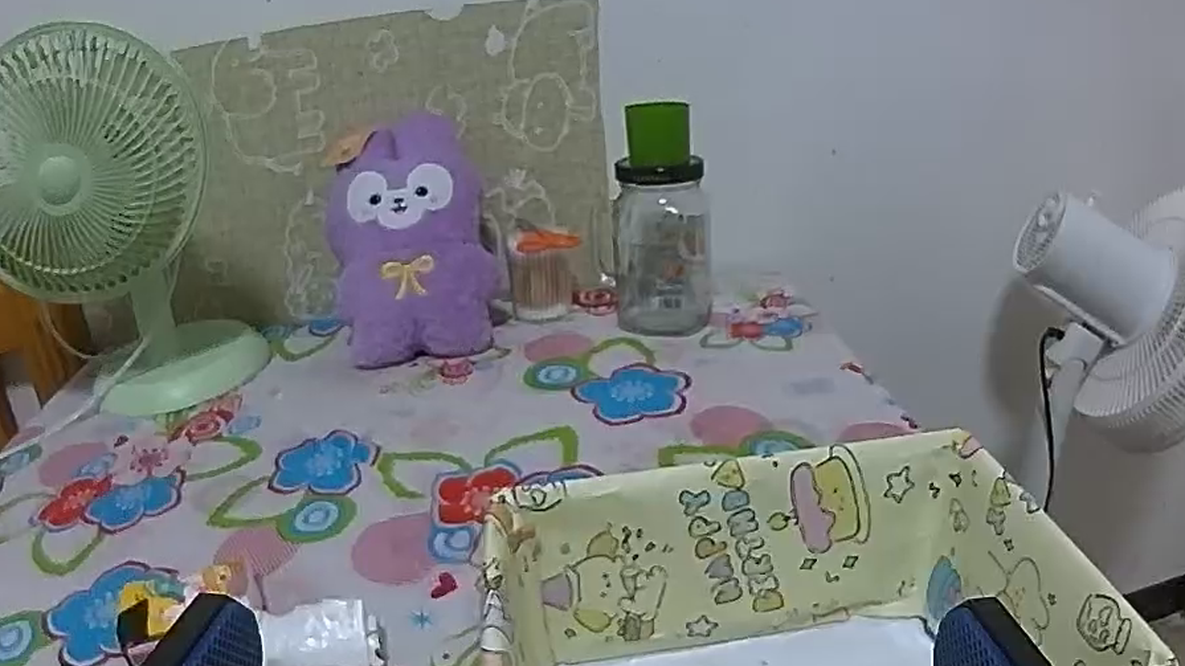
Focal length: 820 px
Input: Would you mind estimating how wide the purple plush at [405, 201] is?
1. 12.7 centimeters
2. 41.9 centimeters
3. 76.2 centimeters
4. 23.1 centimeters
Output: 1.
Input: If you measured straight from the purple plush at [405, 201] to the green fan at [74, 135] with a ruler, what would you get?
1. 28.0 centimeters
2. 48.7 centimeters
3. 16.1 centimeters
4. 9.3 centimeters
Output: 1.
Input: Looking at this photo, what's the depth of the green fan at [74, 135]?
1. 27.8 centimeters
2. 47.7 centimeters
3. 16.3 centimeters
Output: 2.
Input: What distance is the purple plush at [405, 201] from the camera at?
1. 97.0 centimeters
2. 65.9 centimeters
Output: 2.
